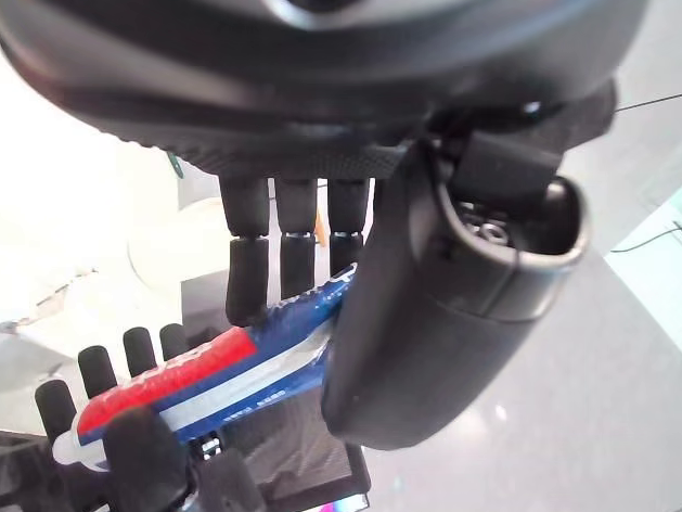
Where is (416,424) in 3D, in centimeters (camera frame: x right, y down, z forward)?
(1.9, 4.2, 8.0)

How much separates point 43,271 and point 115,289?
0.259ft

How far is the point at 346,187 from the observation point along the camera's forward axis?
12.0 centimetres

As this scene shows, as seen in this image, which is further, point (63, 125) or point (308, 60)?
point (63, 125)

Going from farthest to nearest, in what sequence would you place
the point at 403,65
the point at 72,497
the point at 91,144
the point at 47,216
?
the point at 91,144, the point at 47,216, the point at 72,497, the point at 403,65

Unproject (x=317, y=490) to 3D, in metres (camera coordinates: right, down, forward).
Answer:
(-0.047, 0.459, 0.620)

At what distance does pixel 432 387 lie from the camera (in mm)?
70

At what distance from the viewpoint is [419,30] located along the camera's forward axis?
0.040 metres

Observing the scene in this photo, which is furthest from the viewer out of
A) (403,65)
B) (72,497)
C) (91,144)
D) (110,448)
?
(91,144)

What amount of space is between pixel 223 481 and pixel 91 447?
2.27 inches

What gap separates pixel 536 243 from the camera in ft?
0.193

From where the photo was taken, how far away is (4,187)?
1.107 ft

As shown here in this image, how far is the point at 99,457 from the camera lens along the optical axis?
0.132m

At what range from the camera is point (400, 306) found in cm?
6.3

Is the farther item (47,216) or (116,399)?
(47,216)

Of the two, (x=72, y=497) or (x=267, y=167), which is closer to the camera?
(x=267, y=167)

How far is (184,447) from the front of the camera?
5.12 inches

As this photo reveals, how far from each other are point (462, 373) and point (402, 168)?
0.043m

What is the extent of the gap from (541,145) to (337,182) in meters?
0.076

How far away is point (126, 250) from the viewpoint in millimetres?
395

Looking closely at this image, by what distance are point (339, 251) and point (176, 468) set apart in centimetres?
10.7

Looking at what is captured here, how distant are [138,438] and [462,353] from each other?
0.423 ft

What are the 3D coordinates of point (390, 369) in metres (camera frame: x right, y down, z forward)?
(0.011, 0.025, 0.071)
